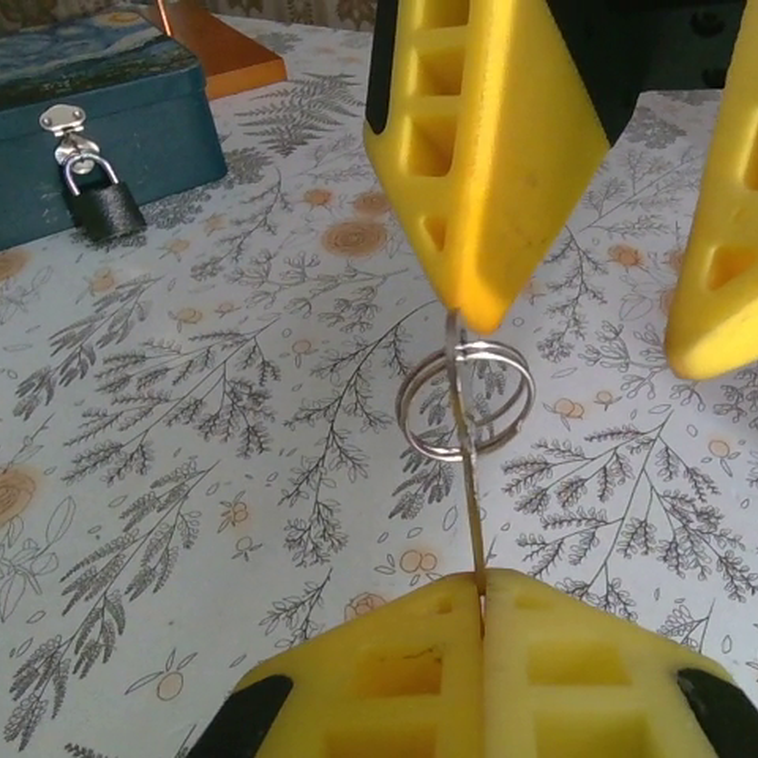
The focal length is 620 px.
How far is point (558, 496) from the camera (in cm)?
24.9
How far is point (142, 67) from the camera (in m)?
0.362
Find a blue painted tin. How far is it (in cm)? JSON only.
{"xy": [111, 67], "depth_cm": 36.1}
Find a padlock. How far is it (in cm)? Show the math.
Location: (108, 212)
Opposite edges: (75, 151), (118, 236)
Span in the image = sqrt((118 - 75)**2 + (236 - 151)**2) = 95 px
True span ~ 5.2 cm
Depth = focal length * true span / span in the image = 620 * 5.2 / 95 = 33.9 cm
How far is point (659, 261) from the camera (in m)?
0.361
